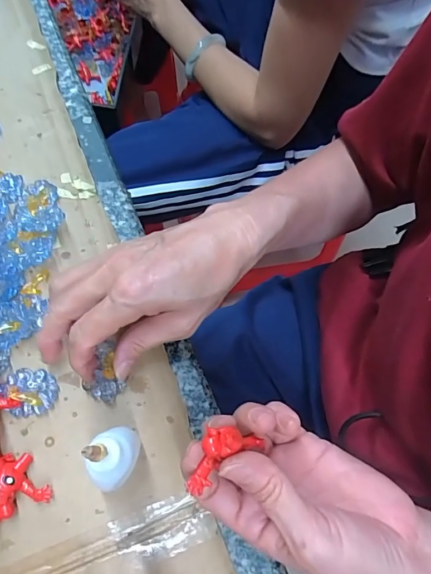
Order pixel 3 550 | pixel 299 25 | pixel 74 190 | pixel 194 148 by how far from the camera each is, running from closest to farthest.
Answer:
pixel 3 550 → pixel 74 190 → pixel 299 25 → pixel 194 148

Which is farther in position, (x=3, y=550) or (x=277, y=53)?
(x=277, y=53)

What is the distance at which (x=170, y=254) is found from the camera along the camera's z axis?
0.226 metres

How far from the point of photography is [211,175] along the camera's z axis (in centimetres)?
53.2

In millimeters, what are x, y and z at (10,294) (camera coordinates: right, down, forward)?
(-147, 6, 270)

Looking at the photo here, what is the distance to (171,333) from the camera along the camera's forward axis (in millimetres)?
238

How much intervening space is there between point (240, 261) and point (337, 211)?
4.98 inches

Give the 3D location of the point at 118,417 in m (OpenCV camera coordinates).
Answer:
(-0.064, 0.086, 0.249)

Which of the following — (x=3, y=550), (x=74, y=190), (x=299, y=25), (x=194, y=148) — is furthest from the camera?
(x=194, y=148)

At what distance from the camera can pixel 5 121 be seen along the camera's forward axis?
341 millimetres

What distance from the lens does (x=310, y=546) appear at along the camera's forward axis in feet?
0.575

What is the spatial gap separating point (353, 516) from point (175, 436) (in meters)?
0.110

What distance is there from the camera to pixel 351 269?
404 mm

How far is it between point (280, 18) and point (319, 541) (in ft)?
1.513

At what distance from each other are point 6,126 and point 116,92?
34.7 cm

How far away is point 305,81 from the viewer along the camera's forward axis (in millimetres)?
474

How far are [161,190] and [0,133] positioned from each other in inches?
8.13

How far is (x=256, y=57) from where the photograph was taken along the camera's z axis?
2.295ft

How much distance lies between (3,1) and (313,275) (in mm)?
450

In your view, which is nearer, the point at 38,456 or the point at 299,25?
the point at 38,456

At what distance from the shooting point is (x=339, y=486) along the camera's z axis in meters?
0.215

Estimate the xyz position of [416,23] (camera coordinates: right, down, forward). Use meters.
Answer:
(0.230, -0.304, 0.490)

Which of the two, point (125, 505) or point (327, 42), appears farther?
point (327, 42)
